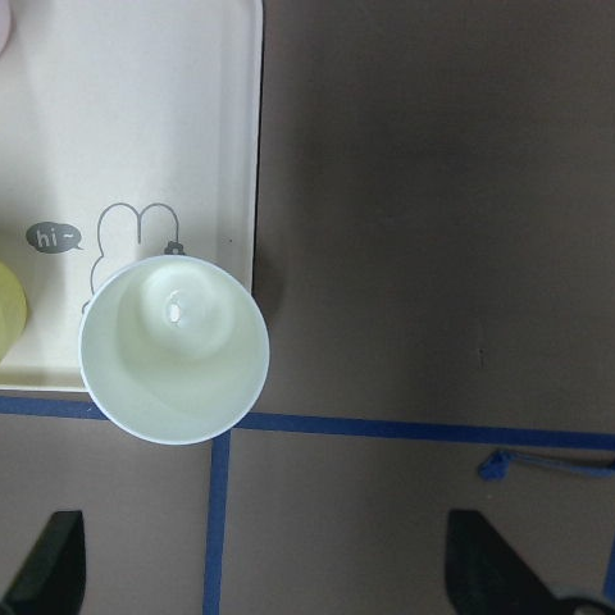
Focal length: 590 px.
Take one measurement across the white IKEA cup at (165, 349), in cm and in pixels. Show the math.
True span ≈ 7.6 cm
Edge pixels: (80, 349), (268, 349)
Span in pixels = 268 − 80 = 188 px
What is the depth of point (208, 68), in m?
0.292
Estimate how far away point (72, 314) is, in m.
0.319
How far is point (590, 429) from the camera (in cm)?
33.4
